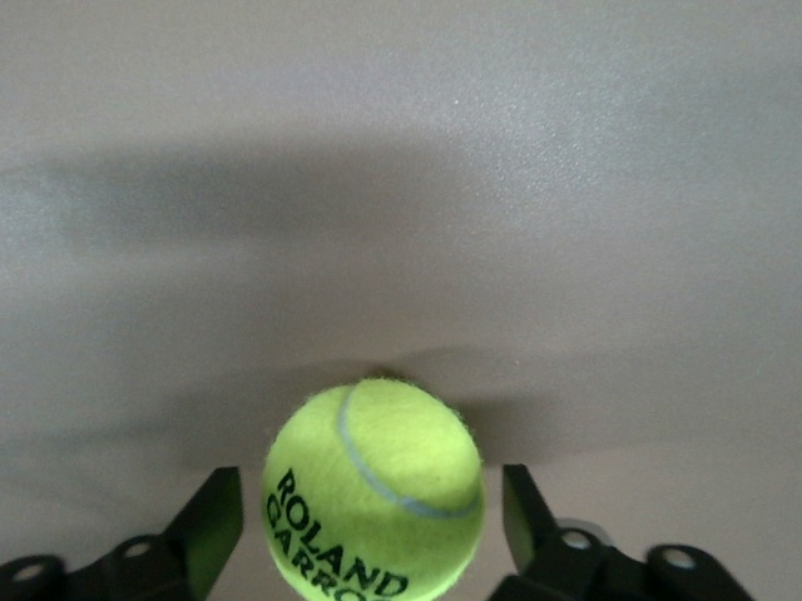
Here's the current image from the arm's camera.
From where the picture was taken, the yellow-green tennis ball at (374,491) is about 12.2 centimetres away.
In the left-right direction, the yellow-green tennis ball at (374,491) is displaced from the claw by 0.3 centimetres to the right.
